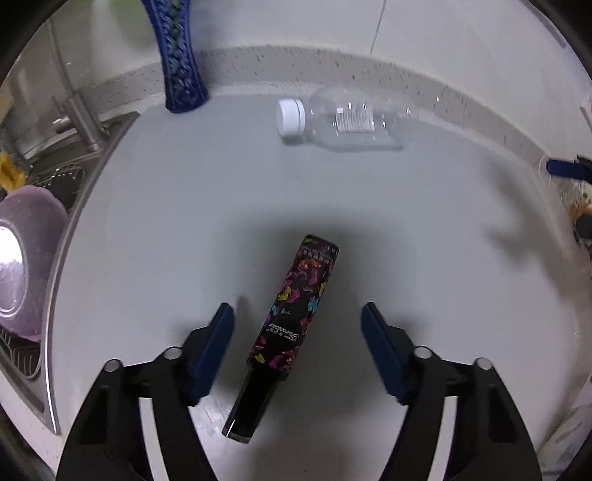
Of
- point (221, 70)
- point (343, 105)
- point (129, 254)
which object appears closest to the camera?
point (129, 254)

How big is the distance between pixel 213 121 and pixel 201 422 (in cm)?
26.7

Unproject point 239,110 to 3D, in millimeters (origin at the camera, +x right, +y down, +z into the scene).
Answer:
(-66, -157, 213)

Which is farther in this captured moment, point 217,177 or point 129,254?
point 217,177

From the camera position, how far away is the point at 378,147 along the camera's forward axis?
0.20m

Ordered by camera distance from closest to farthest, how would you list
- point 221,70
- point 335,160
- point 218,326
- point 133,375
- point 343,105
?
point 133,375, point 218,326, point 343,105, point 335,160, point 221,70

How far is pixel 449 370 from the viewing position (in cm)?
6.4

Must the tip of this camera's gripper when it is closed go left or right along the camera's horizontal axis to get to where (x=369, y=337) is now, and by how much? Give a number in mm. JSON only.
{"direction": "right", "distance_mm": 34}

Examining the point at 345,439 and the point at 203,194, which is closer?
the point at 345,439

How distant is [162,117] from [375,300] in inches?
11.85

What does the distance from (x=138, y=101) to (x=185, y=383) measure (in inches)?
14.79

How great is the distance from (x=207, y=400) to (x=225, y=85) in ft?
1.12

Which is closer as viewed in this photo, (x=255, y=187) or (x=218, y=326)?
(x=218, y=326)

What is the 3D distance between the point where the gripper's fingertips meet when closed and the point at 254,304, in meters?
0.03

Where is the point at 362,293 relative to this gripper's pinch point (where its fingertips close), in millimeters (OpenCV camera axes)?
(42, -7, 13)

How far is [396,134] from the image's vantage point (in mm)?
219

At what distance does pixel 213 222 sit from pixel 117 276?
88mm

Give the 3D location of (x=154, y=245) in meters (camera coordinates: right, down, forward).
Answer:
(-0.106, -0.004, 0.143)

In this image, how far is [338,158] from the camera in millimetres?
191

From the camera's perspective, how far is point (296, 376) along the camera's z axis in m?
0.12

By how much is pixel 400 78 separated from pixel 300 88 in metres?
0.14

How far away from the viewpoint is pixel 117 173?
6.61 inches

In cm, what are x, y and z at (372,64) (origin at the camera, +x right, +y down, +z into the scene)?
(9.5, -24.1, 20.7)

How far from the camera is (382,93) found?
0.25 meters

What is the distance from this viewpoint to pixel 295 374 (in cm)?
12.0

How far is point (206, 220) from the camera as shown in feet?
0.51

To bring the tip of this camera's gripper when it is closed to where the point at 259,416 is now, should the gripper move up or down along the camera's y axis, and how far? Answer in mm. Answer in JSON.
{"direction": "down", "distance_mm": 52}
